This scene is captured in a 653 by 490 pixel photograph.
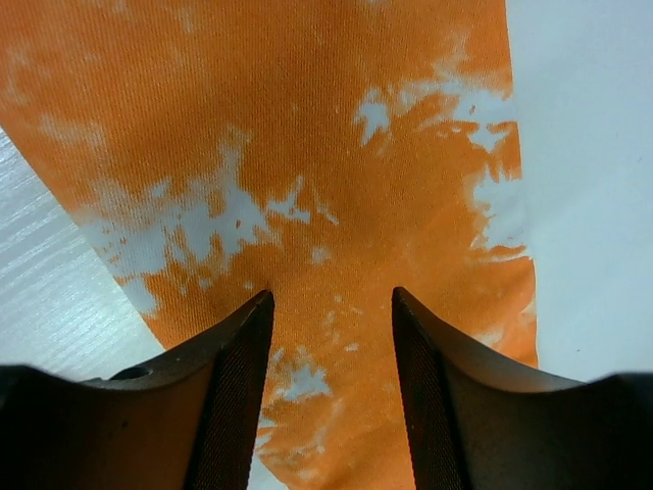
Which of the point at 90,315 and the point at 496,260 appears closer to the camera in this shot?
the point at 90,315

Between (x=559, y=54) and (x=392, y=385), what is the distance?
0.527 ft

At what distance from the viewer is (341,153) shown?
0.133 m

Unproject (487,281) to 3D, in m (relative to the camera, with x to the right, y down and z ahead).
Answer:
(0.074, 0.017, 0.191)

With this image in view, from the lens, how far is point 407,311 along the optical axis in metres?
0.117

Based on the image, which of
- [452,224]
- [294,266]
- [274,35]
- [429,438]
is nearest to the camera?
[429,438]

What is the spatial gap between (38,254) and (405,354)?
11.0 centimetres

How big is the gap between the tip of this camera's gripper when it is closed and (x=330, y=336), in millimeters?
23

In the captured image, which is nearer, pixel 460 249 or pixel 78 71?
pixel 78 71

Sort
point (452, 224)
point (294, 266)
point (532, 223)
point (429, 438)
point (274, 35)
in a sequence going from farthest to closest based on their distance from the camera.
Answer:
point (532, 223), point (452, 224), point (294, 266), point (274, 35), point (429, 438)

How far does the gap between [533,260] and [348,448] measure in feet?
0.435

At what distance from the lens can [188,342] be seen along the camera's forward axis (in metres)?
0.095

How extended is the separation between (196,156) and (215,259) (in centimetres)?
3.3

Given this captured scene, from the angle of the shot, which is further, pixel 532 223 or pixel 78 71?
pixel 532 223

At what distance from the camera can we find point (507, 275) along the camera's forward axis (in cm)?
19.5

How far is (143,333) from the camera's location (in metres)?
0.137

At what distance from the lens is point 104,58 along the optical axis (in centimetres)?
9.7

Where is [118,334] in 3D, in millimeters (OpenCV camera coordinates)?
(-72, 30, 133)

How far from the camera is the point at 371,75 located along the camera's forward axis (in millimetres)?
127

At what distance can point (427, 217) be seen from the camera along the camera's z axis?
16.0cm

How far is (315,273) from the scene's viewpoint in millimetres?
149

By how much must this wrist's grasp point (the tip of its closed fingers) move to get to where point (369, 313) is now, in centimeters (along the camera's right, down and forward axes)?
(1.8, 1.0, 1.9)

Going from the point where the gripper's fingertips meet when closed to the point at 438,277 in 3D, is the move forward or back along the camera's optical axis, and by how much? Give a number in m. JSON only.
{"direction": "forward", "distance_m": 0.028}

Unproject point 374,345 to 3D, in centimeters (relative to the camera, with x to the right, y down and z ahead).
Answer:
(1.9, 4.4, 17.7)

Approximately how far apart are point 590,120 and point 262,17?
0.156 metres

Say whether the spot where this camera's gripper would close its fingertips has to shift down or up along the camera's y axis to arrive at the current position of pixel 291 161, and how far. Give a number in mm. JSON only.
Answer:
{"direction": "up", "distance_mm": 45}
